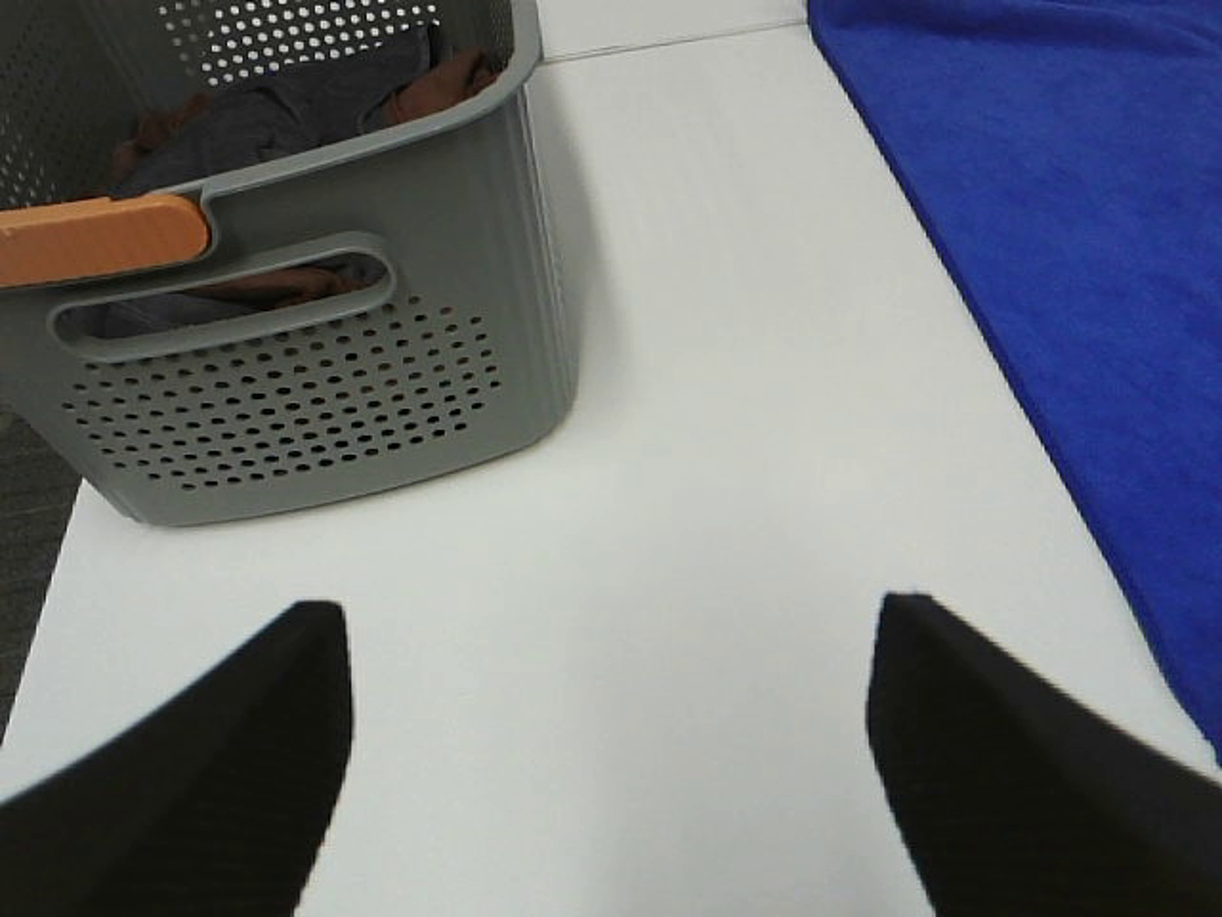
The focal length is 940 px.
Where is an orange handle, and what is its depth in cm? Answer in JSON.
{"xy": [96, 239], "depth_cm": 30.1}
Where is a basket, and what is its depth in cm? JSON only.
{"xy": [306, 363], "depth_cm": 37.6}
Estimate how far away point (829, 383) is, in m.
0.47
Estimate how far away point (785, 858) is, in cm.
33.5
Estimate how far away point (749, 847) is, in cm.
33.9
